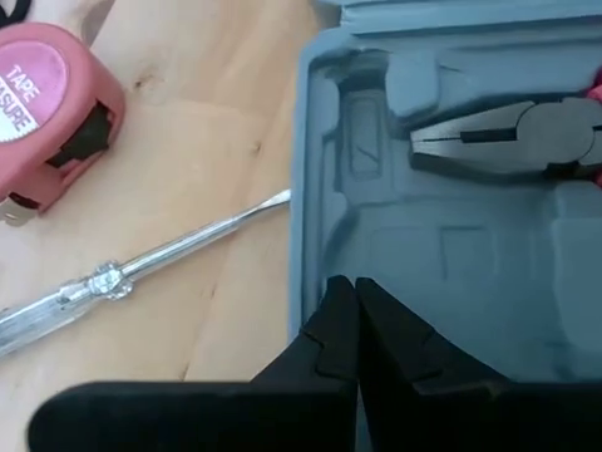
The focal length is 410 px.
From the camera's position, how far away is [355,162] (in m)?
0.131

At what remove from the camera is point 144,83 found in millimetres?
160

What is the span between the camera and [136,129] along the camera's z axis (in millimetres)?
154

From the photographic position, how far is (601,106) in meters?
0.107

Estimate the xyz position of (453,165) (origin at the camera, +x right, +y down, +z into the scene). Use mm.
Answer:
(45, -18, 118)

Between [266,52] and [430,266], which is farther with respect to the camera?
[266,52]

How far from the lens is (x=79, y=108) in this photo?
137 mm

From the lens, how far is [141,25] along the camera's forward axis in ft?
0.556

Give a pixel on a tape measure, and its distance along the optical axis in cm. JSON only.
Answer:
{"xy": [23, 107], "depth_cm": 13.9}

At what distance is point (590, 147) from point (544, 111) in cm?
1.6

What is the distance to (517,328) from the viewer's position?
11.1 centimetres

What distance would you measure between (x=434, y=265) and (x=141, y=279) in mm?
93

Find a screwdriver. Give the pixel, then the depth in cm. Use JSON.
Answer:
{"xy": [105, 295], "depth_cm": 13.0}

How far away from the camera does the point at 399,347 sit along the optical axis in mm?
68

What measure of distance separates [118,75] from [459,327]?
15.5 centimetres

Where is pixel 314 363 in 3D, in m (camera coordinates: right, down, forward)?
(0.002, 0.021, 0.062)

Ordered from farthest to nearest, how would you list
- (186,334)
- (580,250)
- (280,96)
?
(280,96) → (186,334) → (580,250)

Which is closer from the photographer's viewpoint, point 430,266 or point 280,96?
point 430,266

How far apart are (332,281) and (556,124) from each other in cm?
7.6
